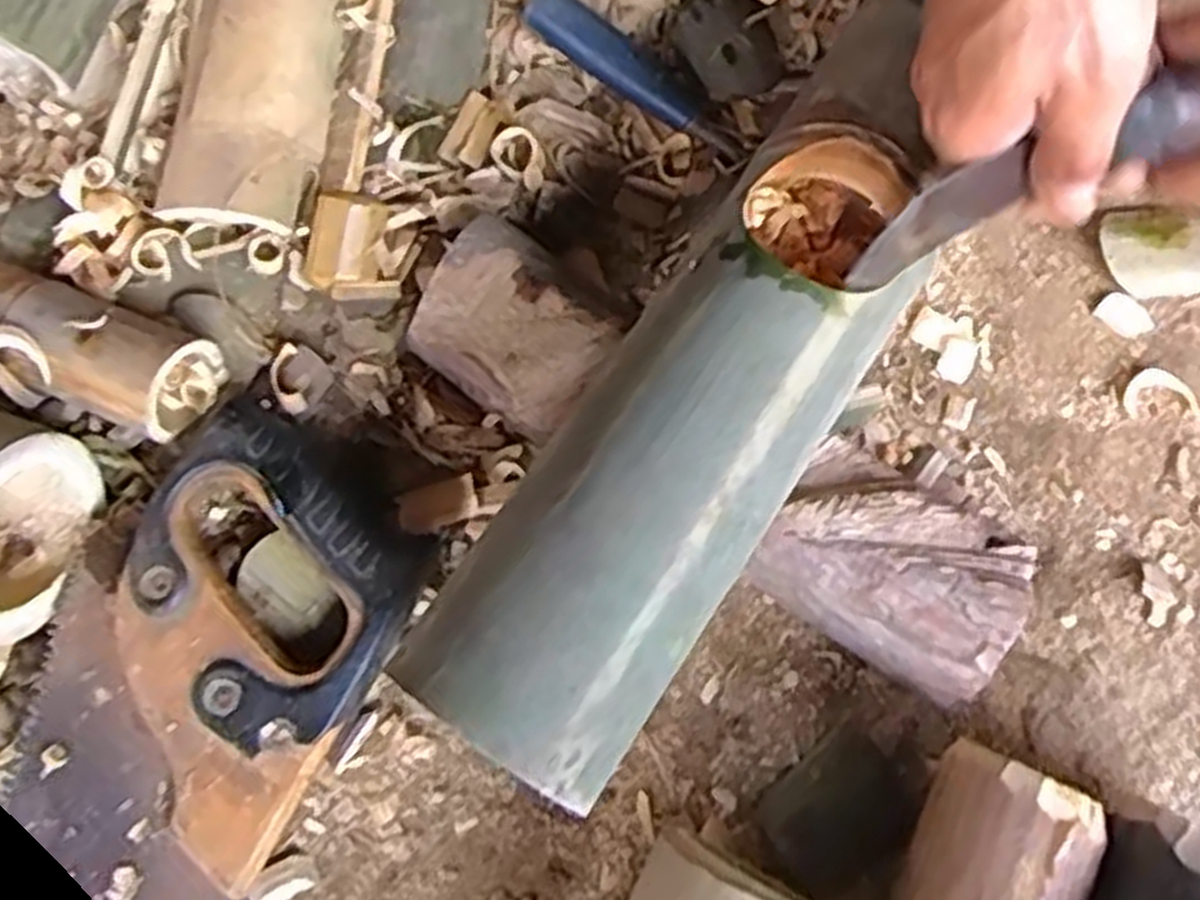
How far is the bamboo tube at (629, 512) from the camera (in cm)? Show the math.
Opposite edges: (929, 258), (572, 812)
Real size: about 22.7 cm
Size in the image = sqrt((929 - 572)^2 + (812 - 258)^2) = 659 px
Focal length: about 1010 px
Depth = focal length * real size / size in the image = 1010 * 22.7 / 659 = 34.8 cm
